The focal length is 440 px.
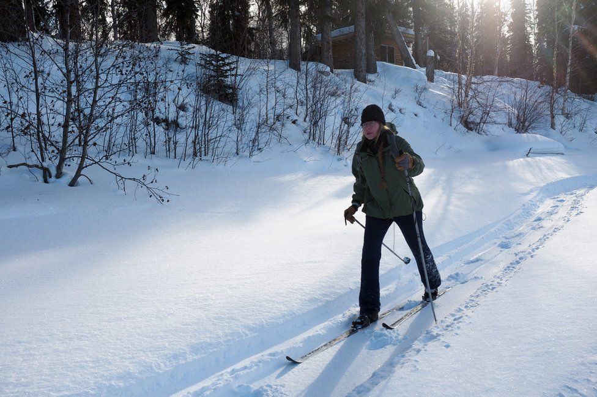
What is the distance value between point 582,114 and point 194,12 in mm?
24224

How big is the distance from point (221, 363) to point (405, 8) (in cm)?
3102

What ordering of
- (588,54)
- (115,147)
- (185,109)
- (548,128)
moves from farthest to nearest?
(588,54) → (548,128) → (185,109) → (115,147)

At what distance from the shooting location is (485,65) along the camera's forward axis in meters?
47.3

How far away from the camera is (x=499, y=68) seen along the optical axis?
44844 millimetres

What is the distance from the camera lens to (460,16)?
78.4ft

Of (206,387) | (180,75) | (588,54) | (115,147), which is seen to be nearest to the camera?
(206,387)

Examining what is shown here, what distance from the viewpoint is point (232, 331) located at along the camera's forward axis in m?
3.31

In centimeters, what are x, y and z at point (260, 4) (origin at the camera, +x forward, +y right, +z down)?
(2131, -186, -941)

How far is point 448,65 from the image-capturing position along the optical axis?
1613 inches

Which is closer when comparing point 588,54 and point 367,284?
point 367,284

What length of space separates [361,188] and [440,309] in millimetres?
1280

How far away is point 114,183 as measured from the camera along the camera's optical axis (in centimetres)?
836

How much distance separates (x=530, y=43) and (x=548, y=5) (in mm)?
16155

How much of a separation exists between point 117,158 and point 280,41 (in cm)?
1156

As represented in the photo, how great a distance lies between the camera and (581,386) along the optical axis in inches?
96.1

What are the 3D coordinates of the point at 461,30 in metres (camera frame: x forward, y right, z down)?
(22.62, 8.40, -8.67)

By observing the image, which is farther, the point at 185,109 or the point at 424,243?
the point at 185,109

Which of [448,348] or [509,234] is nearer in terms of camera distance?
[448,348]

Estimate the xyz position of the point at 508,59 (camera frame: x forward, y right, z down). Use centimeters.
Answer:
(4775, 2285, -1517)

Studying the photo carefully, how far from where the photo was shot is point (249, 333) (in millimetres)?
3320

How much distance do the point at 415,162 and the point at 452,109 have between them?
1815cm

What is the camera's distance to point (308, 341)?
3.33 meters
